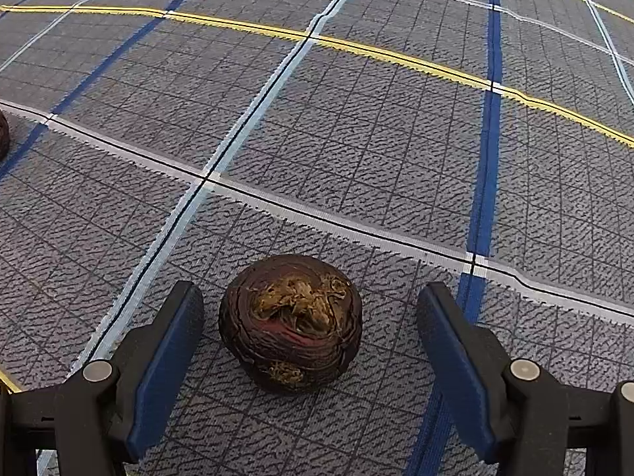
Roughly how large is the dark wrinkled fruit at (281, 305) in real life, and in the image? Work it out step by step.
Actual span ≈ 3.8 cm
Opposite edges: (249, 265), (338, 376)
Span in pixels = √((338 − 249)² + (376 − 265)²) = 142 px
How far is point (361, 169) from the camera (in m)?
0.160
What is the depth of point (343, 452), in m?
0.096
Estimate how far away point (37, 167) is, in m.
0.161
